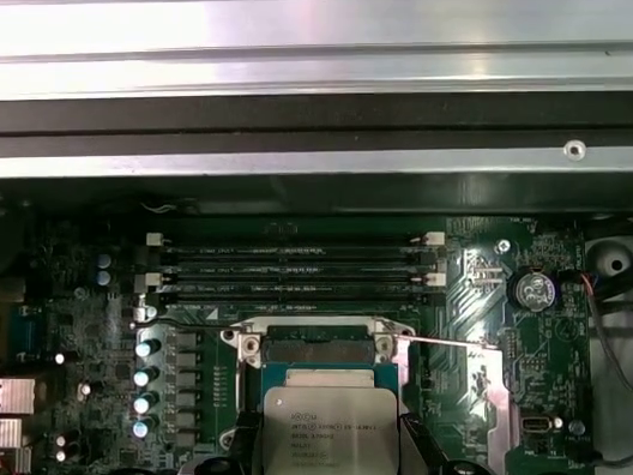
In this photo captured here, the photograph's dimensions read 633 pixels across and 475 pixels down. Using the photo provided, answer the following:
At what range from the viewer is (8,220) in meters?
0.199

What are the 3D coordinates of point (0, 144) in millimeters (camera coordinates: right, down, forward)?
(-75, -22, 109)

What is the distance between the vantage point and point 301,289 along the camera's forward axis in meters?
0.252

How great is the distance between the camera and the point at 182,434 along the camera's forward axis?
24.1cm

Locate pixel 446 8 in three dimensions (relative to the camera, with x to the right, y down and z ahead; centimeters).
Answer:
(7.8, -13.7, 28.7)

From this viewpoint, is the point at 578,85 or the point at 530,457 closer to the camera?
the point at 530,457

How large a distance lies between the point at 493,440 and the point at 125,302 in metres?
0.192

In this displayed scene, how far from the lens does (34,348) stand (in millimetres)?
247

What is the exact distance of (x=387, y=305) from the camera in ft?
0.825

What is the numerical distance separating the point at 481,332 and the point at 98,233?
0.213 metres

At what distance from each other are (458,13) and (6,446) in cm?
33.9

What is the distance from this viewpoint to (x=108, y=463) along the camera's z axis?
9.65 inches

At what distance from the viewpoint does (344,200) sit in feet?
0.751

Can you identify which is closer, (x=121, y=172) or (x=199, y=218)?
(x=121, y=172)

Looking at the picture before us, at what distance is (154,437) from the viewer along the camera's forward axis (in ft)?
0.809

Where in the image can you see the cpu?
(330, 445)

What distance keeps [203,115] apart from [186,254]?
0.508ft

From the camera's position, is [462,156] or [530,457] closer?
[462,156]
